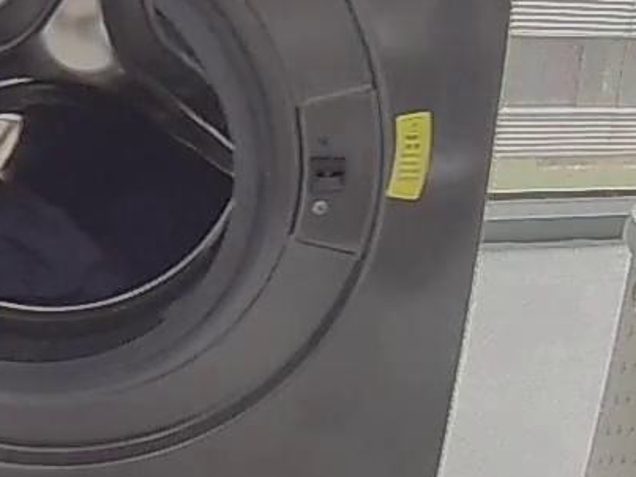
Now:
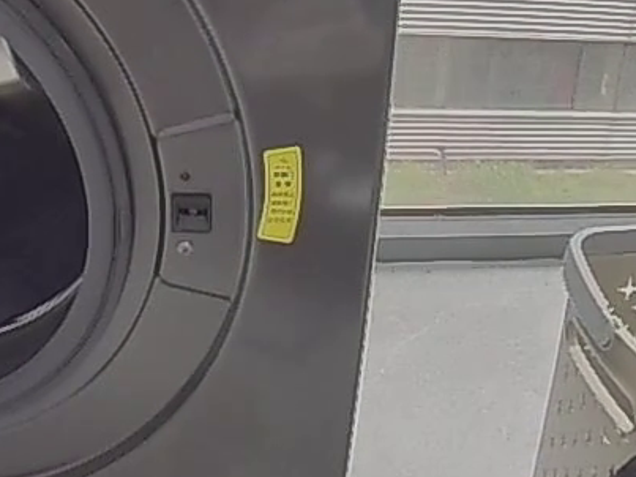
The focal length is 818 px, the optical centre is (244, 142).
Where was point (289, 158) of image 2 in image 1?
[419, 123]
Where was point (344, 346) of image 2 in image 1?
[454, 301]
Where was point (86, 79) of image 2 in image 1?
[238, 51]
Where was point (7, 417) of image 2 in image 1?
[140, 375]
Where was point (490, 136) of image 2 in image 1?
[524, 124]
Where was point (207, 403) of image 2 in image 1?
[330, 354]
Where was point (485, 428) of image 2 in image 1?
[536, 397]
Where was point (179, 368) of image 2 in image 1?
[306, 322]
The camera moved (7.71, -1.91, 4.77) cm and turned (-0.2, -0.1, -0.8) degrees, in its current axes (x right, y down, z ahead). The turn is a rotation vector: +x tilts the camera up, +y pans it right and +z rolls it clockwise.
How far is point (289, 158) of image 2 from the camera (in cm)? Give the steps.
In image 1: (419, 123)
Lens distortion: small
With the camera's turn undone = (419, 123) rotated by (0.2, 0.1, 0.8) degrees = (421, 123)
Shift in x = 421 − 289 = 132 px
Pixels from centre = 421 − 244 = 177 px
Depth = (focal length × move right − pixels from centre × move ahead) / shift = (818 × 7.71 − 177 × 4.77) / 132 = (6306.78 − 844.29) / 132 = 5462.49 / 132 = 41.4 cm
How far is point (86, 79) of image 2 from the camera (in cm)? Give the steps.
In image 1: (238, 51)
Lens distortion: small
With the camera's turn undone = (238, 51) rotated by (0.2, 0.1, 0.8) degrees = (241, 48)
Shift in x = 241 − 86 = 155 px
Pixels from centre = 241 − 244 = -3 px
Depth = (focal length × move right − pixels from centre × move ahead) / shift = (818 × 7.71 − (-3) × 4.77) / 155 = (6306.78 − (-14.31)) / 155 = 6321.09 / 155 = 40.8 cm
